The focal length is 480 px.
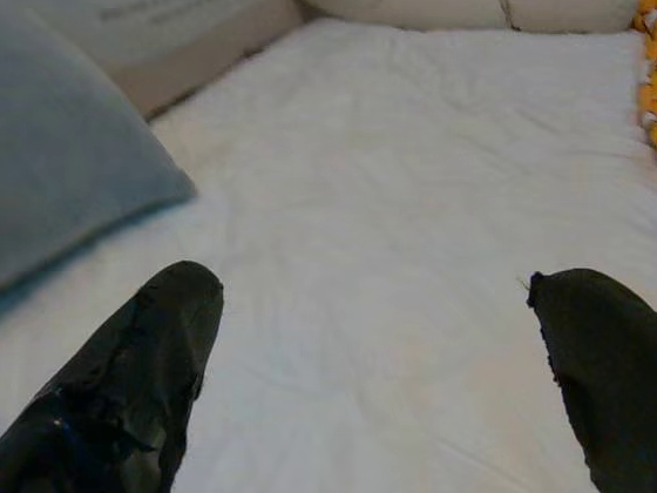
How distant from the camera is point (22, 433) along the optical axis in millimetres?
57

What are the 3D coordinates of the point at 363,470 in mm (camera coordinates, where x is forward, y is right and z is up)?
(259, 19, -123)

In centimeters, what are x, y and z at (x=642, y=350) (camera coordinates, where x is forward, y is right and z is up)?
(6.9, 4.7, -1.5)

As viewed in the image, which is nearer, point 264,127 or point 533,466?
point 533,466

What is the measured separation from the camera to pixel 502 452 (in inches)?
10.33

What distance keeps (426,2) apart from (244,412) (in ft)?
2.831

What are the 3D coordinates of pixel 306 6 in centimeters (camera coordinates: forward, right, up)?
(99.0, -4.4, 50.0)

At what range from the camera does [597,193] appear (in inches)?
18.07

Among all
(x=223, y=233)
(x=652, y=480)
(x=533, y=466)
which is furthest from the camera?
(x=223, y=233)

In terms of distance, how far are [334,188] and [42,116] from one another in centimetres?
25.9

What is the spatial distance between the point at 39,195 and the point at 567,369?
1.300 feet

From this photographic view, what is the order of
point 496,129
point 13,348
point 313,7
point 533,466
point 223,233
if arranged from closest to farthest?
point 533,466 < point 13,348 < point 223,233 < point 496,129 < point 313,7

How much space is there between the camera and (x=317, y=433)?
27.9 centimetres

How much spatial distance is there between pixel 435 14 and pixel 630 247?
674 mm

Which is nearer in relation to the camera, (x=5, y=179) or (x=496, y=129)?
(x=5, y=179)

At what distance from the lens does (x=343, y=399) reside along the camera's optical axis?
0.295m

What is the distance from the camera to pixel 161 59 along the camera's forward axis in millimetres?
639

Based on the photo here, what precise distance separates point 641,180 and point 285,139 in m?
0.391

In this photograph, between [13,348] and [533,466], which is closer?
[533,466]

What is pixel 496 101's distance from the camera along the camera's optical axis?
0.640m

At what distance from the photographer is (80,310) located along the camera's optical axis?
0.366 m

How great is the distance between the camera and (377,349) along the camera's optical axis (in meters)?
0.325

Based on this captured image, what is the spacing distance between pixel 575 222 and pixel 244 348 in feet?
1.026
